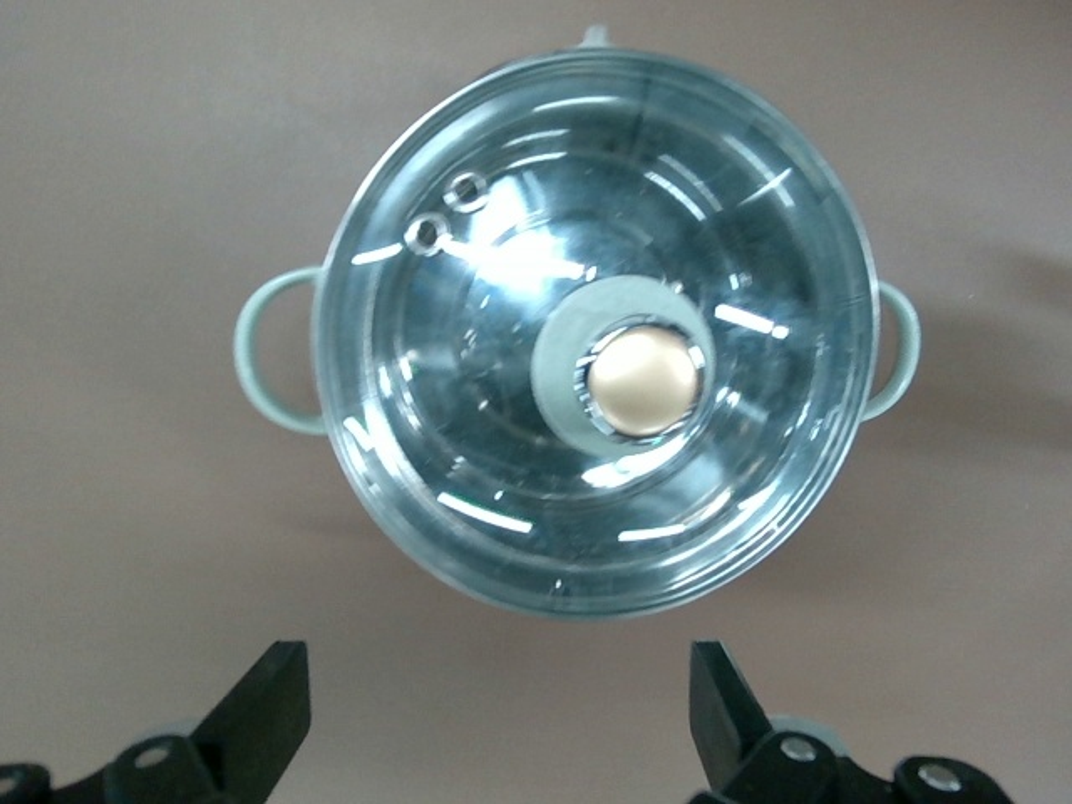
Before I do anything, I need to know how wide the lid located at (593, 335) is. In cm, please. For the lid located at (593, 335), the width is 24.6 centimetres.
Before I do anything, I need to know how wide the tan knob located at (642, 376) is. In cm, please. For the tan knob located at (642, 376), the width is 3.6 centimetres.
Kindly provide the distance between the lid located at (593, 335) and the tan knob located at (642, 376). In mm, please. Taking depth into account, the lid located at (593, 335) and the tan knob located at (642, 376) are 23 millimetres apart.
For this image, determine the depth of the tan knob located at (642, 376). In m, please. The tan knob located at (642, 376) has a depth from the camera of 0.221 metres.
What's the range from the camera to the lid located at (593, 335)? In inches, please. The z-distance from the camera to the lid located at (593, 335) is 9.1 inches.
